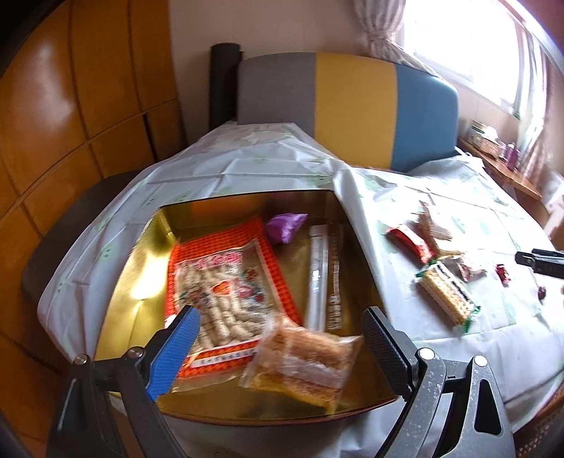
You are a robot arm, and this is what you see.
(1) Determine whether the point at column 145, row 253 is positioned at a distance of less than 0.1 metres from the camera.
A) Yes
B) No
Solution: B
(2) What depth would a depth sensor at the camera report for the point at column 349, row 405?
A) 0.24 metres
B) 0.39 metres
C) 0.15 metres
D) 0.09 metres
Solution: C
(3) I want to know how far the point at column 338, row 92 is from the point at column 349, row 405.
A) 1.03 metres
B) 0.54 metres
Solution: A
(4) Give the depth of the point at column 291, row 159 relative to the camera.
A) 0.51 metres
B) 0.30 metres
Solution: A
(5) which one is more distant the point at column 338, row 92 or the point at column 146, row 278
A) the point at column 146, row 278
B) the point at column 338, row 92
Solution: B
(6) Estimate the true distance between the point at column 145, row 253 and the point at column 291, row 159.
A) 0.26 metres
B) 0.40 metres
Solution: B
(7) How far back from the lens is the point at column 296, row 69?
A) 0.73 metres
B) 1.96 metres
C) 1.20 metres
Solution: A
